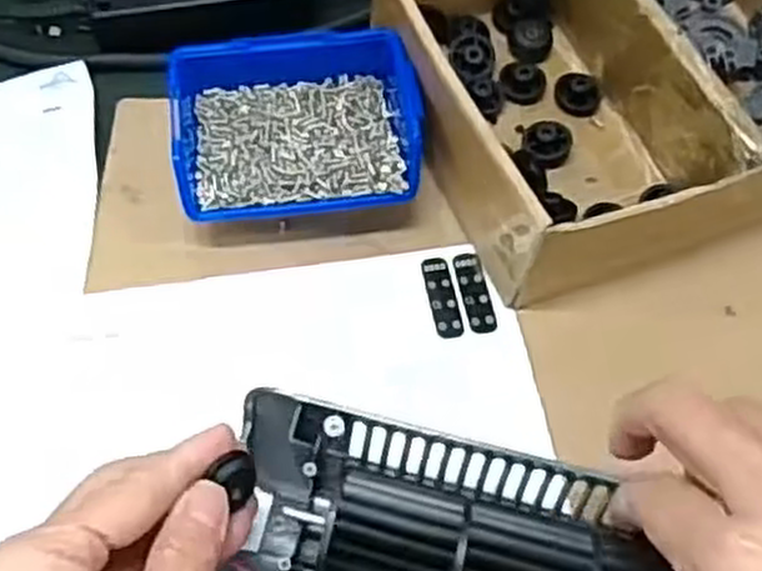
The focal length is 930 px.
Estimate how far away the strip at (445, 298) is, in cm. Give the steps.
Endpoints: (432, 257), (453, 337)
Real size ≈ 3.7 cm
Apparent size = √((453 − 432)² + (337 − 257)²) = 83 px
Depth = focal length × real size ÷ apparent size = 930 × 3.7 ÷ 83 = 41.5 cm
